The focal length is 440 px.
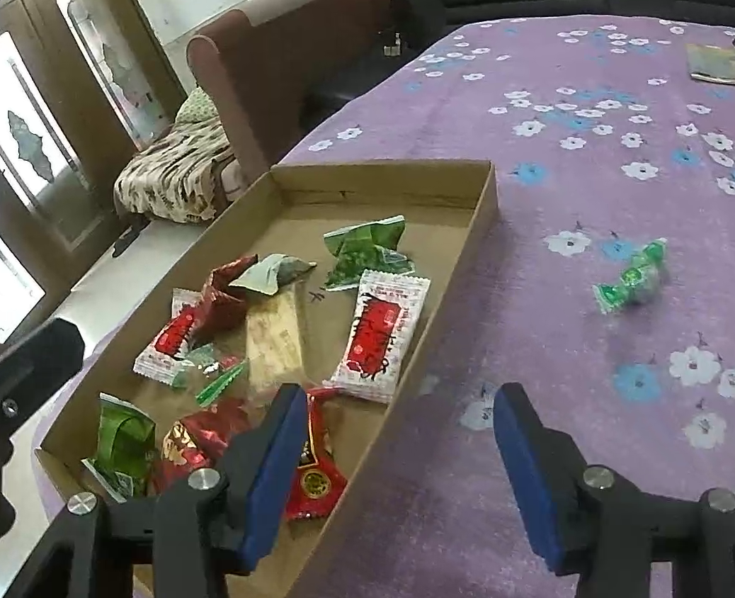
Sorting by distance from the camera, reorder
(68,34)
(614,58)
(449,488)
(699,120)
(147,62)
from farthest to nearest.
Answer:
(147,62), (68,34), (614,58), (699,120), (449,488)

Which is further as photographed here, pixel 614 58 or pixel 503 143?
pixel 614 58

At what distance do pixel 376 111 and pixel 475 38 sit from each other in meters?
0.261

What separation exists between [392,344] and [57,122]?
3.177 m

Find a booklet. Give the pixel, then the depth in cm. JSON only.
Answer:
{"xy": [720, 65], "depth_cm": 31.5}

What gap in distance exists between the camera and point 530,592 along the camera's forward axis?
132mm

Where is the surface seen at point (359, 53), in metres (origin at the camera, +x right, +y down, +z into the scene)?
(-0.047, -0.959, 1.514)

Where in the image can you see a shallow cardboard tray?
(462,239)

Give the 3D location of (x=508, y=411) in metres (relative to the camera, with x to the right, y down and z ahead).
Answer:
(0.036, 0.029, 0.105)

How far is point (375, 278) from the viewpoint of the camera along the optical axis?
24.6 cm

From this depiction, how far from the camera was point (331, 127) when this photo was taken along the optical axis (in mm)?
477

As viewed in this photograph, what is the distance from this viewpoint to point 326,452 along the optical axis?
193 millimetres

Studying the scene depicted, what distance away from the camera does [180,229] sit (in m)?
2.372

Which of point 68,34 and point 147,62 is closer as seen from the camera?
point 68,34

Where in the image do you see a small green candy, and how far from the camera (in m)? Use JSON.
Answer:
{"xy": [630, 282], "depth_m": 0.191}

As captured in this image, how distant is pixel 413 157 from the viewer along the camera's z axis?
0.375 metres

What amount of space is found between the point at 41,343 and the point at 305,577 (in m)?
0.120

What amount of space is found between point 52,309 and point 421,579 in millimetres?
3191

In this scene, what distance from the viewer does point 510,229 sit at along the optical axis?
0.896 feet

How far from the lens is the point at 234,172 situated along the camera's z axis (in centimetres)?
158.1
